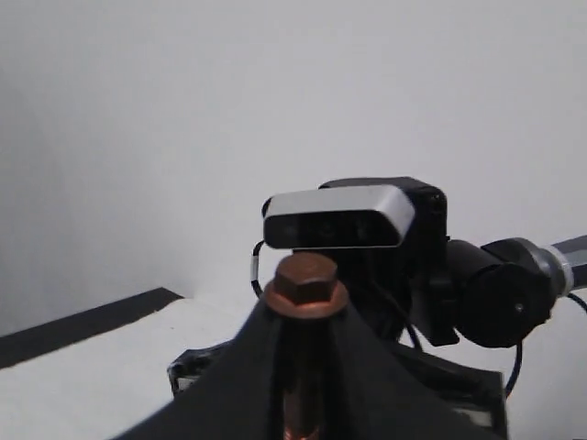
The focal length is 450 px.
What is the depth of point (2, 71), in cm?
108.0
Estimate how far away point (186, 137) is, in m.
0.865
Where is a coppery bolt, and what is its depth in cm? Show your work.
Pixel: (304, 280)
Edges: (273, 278), (336, 278)
Size in the image = 336 - 273 = 63 px
True size ≈ 1.4 cm
Distance = focal length · true size / size in the image = 450 · 1.4 / 63 = 10.0 cm
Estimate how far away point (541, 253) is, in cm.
31.3
